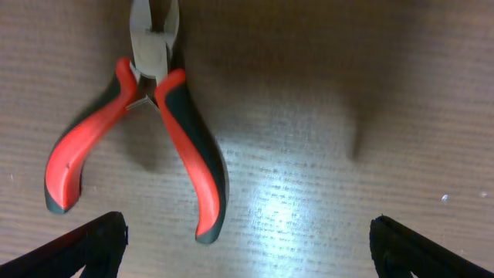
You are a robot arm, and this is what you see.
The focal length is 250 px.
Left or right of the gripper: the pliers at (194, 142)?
left
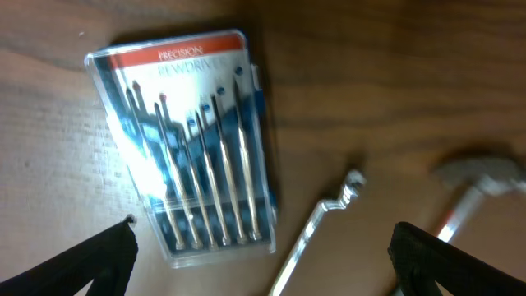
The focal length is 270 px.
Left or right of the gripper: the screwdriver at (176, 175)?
left
